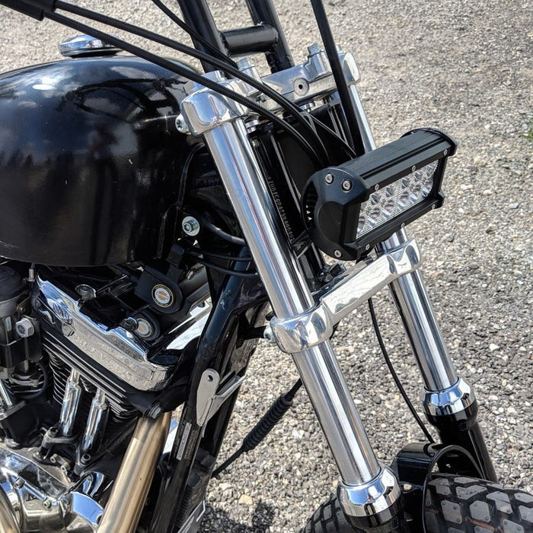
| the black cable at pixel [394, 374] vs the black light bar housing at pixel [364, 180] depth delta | 36 cm |
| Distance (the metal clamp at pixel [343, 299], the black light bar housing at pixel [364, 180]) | 14 cm |
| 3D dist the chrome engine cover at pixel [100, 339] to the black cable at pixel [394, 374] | 39 cm |
